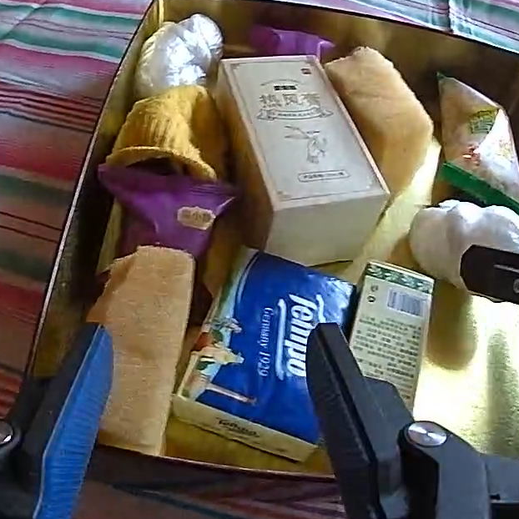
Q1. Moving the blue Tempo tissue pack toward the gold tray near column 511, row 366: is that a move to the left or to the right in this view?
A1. right

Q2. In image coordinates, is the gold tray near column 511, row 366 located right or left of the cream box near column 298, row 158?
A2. right

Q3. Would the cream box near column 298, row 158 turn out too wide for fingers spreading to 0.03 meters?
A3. yes

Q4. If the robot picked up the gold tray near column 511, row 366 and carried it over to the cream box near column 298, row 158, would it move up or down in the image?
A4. up

